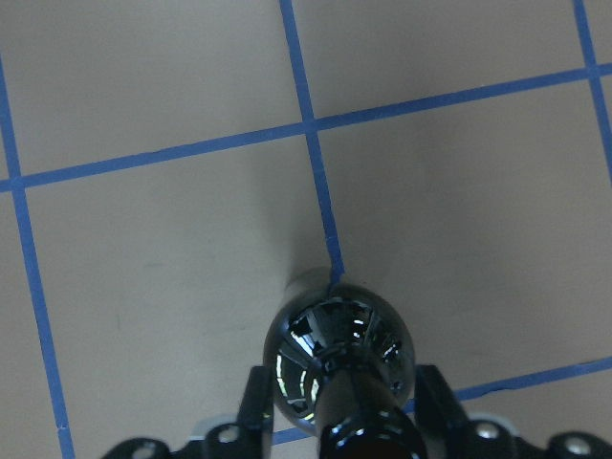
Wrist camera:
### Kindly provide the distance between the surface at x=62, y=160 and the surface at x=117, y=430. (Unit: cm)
approximately 22.0 centimeters

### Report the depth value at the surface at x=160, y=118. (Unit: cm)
approximately 35.6 centimeters

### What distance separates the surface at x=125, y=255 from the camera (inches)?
approximately 14.0 inches

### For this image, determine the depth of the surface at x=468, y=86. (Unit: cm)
approximately 36.4 centimeters

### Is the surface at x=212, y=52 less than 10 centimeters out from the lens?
no

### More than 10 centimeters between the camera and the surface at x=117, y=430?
yes

